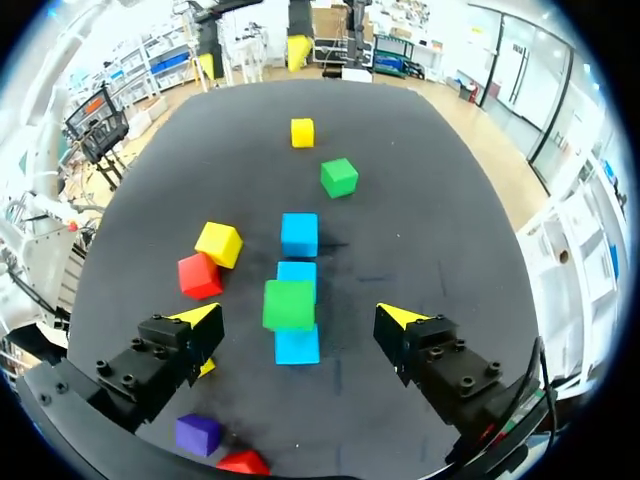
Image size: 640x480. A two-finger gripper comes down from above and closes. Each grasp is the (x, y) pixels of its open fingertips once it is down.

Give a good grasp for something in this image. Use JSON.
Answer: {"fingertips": [[257, 310], [328, 311]]}

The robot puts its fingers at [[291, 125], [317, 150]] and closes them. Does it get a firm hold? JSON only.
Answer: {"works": true}

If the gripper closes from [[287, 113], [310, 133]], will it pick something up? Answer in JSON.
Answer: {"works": false, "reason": "finger_hits_object"}

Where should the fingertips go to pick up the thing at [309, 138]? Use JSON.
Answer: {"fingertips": [[285, 137], [321, 137]]}

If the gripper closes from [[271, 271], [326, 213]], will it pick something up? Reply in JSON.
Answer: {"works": true}

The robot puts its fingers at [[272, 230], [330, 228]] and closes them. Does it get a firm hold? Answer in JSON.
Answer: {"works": true}

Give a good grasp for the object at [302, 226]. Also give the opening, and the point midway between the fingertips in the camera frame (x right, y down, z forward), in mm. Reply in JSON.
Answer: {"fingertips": [[274, 240], [328, 240]], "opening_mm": 52, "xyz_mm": [-5, 8, 203]}

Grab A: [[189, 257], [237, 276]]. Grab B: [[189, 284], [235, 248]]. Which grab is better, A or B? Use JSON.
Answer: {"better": "A", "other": "finger_hits_object"}

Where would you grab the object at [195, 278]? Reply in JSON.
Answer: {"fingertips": [[193, 250], [232, 298]]}

